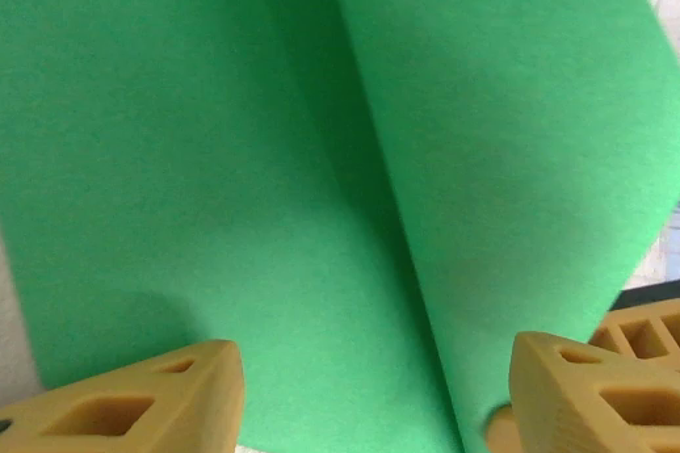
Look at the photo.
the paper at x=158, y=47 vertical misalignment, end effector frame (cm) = 5.2 up
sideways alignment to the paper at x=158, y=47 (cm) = 3.7 left
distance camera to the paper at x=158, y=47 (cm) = 8.7
